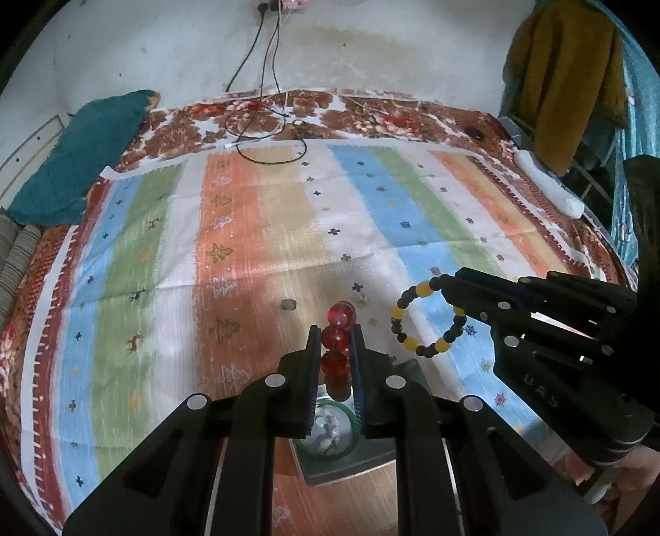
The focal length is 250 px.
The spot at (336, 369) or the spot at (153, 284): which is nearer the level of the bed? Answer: The spot at (153, 284) is lower.
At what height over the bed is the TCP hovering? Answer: The tips are 16.9 centimetres up.
